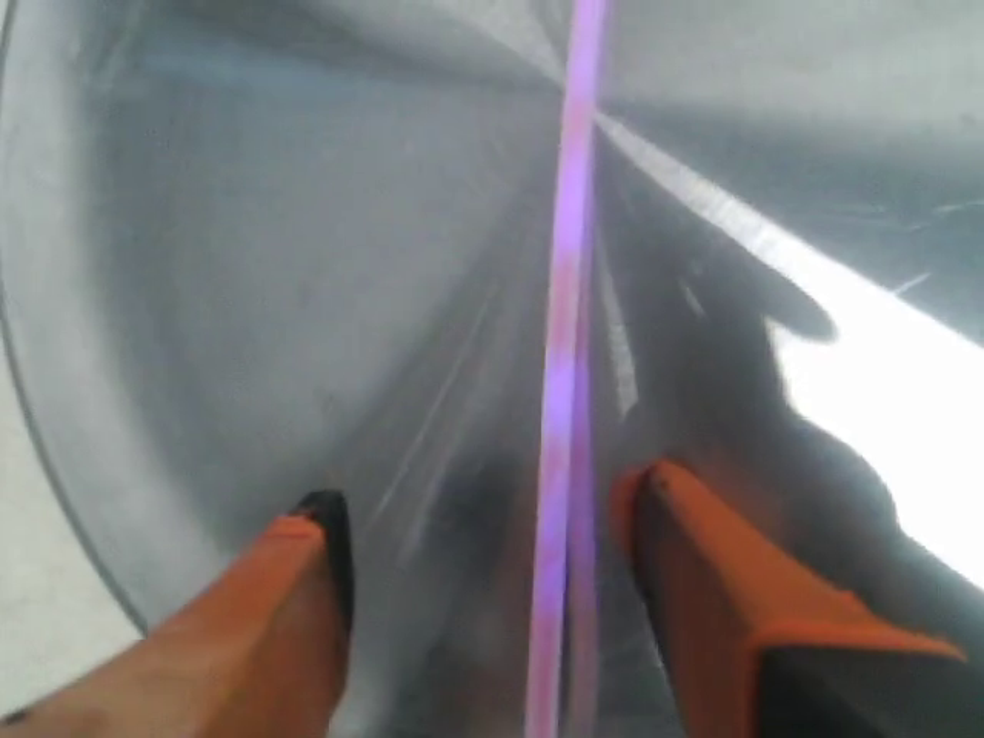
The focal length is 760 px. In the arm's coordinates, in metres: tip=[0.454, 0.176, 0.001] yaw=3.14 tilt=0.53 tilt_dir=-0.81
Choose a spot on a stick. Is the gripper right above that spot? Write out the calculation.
Stick: at (560, 337)
Spot straight below the gripper: (526, 514)
Offset right in the image: about 0.006 m
Offset up in the image: about 0.032 m
Image right, in the arm's axes = (cos(yaw), sin(yaw)) = (cos(3.14), sin(3.14)) = (-1.000, 0.002)
Image up, in the arm's axes = (-sin(yaw), cos(yaw)) = (-0.002, -1.000)
Move = offset right * image right + offset up * image up = 0.006 * (-1.000, 0.002) + 0.032 * (-0.002, -1.000) = (-0.006, -0.032) m
Target = tip + move = (0.454, 0.176) + (-0.006, -0.032) = (0.448, 0.144) m
Length of the move = sqrt((-0.006)^2 + (-0.032)^2) = 0.033 m
Lined up (within 0.02 m)? 0.033 >= 0.02, so no
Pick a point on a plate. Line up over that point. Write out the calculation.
Plate: at (231, 232)
Spot straight below the gripper: (526, 514)
Offset right in the image: about -0.069 m
Offset up in the image: about 0.055 m
Image right, in the arm's axes = (cos(yaw), sin(yaw)) = (cos(3.14), sin(3.14)) = (-1.000, 0.002)
Image up, in the arm's axes = (-sin(yaw), cos(yaw)) = (-0.002, -1.000)
Move = offset right * image right + offset up * image up = -0.069 * (-1.000, 0.002) + 0.055 * (-0.002, -1.000) = (0.069, -0.055) m
Target = tip + move = (0.454, 0.176) + (0.069, -0.055) = (0.523, 0.121) m
Length of the move = sqrt(0.069^2 + (-0.055)^2) = 0.088 m
Lined up already (within 0.02 m)? 0.088 >= 0.02, so no
